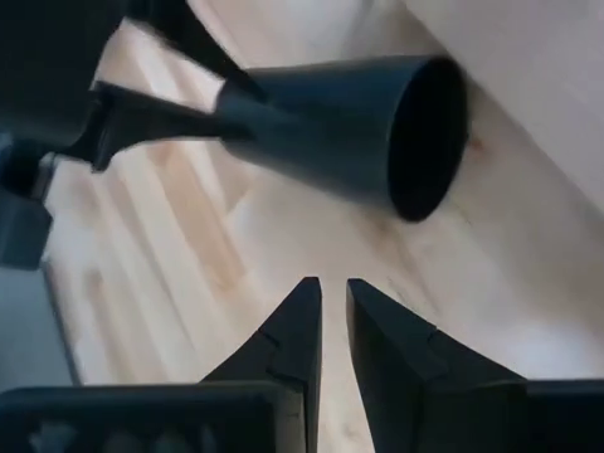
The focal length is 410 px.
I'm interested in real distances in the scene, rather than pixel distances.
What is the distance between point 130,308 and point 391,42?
329mm

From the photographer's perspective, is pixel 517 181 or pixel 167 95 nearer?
pixel 517 181

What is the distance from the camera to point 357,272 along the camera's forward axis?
0.826 ft

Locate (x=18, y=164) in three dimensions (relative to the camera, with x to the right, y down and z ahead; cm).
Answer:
(-11.0, -2.4, 15.8)

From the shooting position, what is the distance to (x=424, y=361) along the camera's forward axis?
6.5cm

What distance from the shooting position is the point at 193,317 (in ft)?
1.12

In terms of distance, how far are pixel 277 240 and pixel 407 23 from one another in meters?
0.16

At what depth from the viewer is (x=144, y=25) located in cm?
14.8

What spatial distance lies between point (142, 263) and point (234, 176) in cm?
14.0

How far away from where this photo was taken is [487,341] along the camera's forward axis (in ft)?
0.67

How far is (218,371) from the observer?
6.2 cm

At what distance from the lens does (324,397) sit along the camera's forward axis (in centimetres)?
26.1

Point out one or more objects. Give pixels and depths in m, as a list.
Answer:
- shelf (583, 113): 0.147 m

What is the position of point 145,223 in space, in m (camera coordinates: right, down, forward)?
(-0.149, -0.003, 0.391)

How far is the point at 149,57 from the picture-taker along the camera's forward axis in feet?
1.33

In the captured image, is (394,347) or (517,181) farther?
(517,181)

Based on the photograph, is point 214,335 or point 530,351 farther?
point 214,335

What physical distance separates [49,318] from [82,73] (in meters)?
0.49
